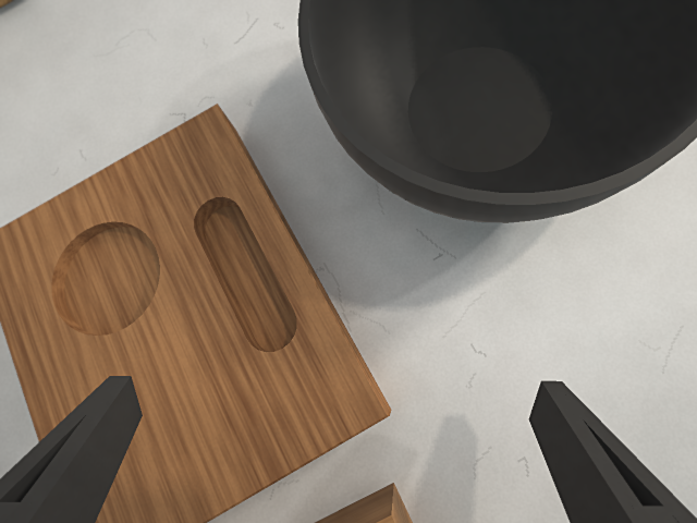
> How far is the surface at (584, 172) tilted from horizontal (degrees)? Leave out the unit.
52
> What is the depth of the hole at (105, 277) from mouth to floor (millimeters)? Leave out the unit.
5
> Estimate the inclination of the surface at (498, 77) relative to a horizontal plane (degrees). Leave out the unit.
0
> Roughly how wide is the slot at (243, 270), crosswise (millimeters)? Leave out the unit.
14
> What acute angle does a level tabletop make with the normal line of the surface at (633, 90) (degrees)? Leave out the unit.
35
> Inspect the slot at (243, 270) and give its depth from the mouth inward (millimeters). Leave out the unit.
7
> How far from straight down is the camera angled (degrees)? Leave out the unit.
15
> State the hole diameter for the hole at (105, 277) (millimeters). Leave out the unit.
32
